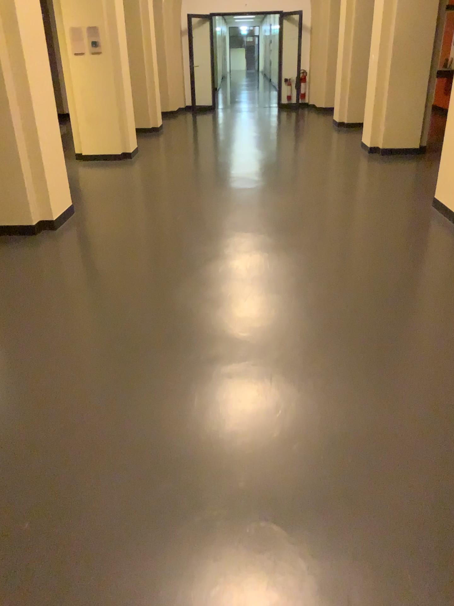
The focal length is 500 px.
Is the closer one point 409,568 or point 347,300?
point 409,568

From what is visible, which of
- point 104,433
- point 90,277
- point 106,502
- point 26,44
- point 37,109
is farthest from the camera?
point 37,109

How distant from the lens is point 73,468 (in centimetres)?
187

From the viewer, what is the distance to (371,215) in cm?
457

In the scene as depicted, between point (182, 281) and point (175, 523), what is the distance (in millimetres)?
1947

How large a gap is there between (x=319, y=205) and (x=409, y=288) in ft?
6.28

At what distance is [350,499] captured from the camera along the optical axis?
172cm

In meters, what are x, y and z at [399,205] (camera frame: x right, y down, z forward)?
(1.66, -0.86, 4.77)

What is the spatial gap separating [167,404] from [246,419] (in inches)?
14.1

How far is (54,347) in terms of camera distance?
2662mm

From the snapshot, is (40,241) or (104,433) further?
(40,241)

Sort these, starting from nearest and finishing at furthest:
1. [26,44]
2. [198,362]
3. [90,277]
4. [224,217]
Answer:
[198,362], [90,277], [26,44], [224,217]

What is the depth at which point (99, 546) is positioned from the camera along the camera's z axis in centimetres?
157

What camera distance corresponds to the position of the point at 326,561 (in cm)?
151

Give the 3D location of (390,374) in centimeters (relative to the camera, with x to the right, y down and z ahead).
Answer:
(78, 37, 237)

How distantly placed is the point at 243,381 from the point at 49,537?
3.48 ft

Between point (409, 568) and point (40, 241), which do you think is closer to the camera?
point (409, 568)

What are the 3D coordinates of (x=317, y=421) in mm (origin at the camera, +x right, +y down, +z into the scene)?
(379, 521, 2088)

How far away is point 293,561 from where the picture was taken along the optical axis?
1.52 meters

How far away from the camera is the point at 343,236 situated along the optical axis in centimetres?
411

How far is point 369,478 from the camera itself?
5.92ft

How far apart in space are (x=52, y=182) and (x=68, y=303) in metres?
1.73

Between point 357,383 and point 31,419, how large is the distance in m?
1.45
